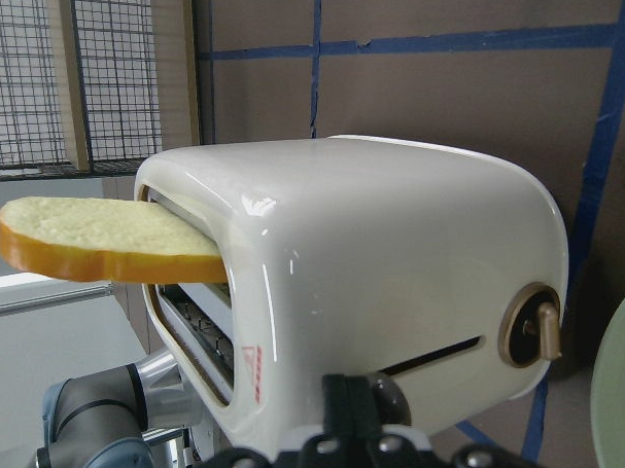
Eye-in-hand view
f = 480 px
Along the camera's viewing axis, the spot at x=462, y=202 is 20.3 cm out.
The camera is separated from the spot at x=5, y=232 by 19.4 cm.
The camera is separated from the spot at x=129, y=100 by 77.8 cm.
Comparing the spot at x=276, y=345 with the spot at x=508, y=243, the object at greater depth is the spot at x=508, y=243.
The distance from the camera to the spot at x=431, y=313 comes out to 18.2 cm.
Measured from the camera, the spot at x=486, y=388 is 21.2 cm away.
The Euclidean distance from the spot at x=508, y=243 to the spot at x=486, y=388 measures 6.5 cm.
